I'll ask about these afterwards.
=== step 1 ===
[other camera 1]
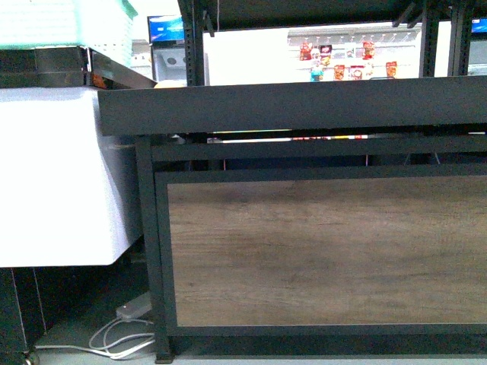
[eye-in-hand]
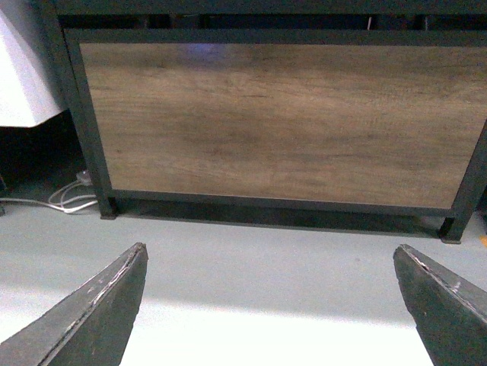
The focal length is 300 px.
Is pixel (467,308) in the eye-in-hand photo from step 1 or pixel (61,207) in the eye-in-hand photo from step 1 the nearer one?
Pixel (467,308) in the eye-in-hand photo from step 1
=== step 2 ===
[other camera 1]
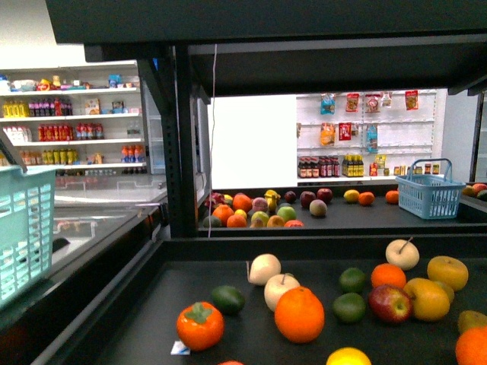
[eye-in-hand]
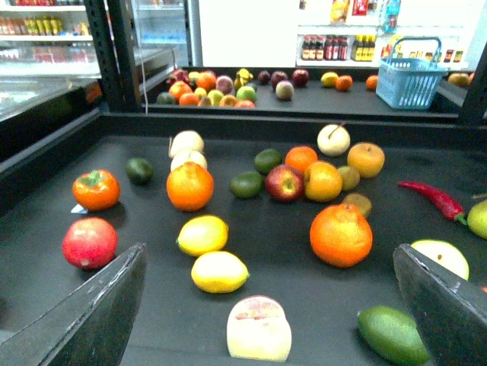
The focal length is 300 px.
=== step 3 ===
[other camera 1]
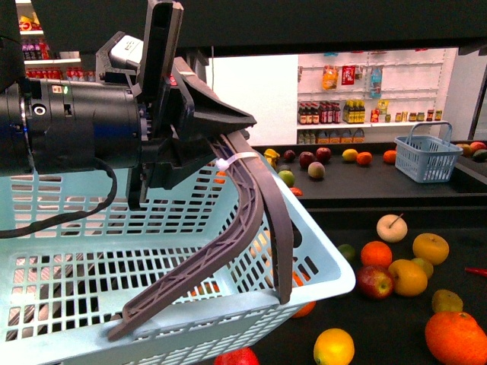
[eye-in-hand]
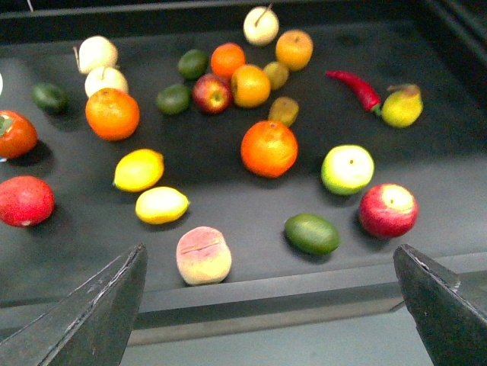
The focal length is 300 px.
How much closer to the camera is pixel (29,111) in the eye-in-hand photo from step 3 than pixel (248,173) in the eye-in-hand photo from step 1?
6.6 inches
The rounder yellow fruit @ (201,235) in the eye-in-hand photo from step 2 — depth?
20.2 inches
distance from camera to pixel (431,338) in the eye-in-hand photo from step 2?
3.2 inches
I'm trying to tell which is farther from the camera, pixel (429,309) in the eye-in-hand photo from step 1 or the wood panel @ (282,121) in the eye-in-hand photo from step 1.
The wood panel @ (282,121) in the eye-in-hand photo from step 1
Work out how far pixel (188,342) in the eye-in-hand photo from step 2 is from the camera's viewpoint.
15.6 inches
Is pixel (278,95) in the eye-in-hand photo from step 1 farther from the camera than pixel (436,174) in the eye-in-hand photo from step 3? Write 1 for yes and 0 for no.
1
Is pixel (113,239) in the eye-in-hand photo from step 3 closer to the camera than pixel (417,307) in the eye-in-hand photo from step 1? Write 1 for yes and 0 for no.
0
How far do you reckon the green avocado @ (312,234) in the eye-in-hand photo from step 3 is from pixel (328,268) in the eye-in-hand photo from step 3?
2.2 inches
